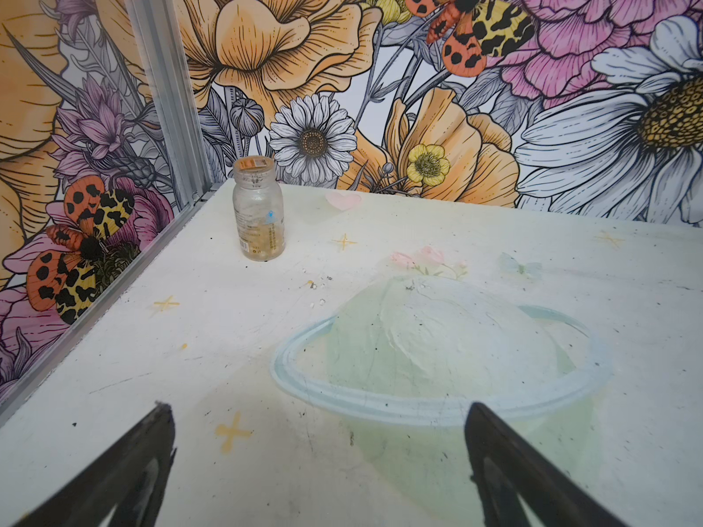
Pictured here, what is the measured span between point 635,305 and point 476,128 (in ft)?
0.790

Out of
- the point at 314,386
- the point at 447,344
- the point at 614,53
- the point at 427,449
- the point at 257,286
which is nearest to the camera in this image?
the point at 427,449

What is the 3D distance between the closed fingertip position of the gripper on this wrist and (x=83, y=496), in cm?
6.0

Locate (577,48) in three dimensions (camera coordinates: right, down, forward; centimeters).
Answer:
(23.9, -21.6, 33.6)

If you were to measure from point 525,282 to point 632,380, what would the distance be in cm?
10.3

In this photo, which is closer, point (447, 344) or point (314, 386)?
point (314, 386)

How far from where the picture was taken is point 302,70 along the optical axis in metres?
0.358

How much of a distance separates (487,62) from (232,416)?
41.7cm

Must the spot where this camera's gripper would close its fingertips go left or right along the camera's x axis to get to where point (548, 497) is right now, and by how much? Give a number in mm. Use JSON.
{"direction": "right", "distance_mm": 51}

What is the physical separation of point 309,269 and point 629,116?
0.405 meters

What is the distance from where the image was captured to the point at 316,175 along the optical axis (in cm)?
43.6

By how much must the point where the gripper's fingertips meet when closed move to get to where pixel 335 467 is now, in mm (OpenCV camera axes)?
(-1, 66, 83)

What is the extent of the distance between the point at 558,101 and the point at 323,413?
412 millimetres

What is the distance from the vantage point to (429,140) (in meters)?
0.402

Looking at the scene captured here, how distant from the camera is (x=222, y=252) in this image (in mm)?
317

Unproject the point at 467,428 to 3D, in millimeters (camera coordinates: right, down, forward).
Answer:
(37, 50, 101)

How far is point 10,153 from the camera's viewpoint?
190 millimetres

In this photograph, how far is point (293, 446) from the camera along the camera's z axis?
0.606 ft

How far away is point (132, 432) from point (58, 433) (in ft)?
0.560

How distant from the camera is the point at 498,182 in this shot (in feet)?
1.411

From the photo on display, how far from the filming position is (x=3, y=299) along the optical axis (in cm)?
19.5

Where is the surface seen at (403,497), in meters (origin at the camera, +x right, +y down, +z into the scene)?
(0.028, 0.123, 0.174)

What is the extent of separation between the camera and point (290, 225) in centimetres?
36.3

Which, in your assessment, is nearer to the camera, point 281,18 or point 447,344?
point 447,344

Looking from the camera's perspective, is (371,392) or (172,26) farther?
(172,26)

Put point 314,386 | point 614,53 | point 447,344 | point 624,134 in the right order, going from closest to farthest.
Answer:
1. point 314,386
2. point 447,344
3. point 614,53
4. point 624,134

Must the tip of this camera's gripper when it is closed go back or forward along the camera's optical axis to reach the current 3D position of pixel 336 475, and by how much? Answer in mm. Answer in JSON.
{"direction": "forward", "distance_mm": 81}
